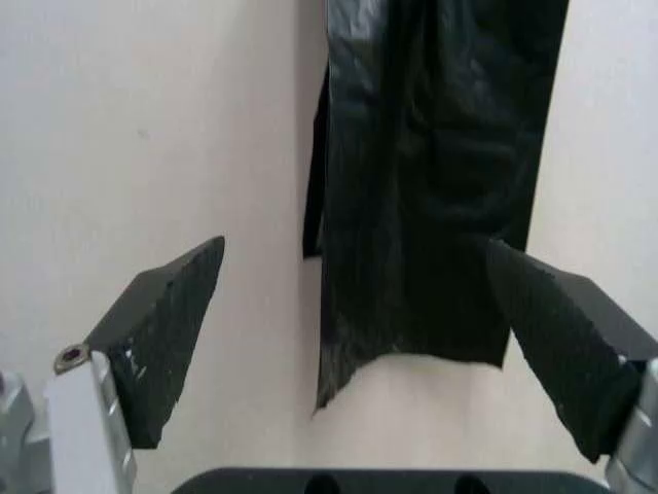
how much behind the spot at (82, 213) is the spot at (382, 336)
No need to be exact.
Approximately 97 mm.
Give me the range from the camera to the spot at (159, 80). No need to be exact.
Approximately 312 mm.
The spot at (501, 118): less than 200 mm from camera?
no
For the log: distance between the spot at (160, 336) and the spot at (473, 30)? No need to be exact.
Around 394 mm, point to point.
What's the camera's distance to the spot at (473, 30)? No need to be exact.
I'd estimate 361 mm.
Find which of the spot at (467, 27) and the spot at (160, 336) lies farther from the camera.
The spot at (467, 27) is further away.
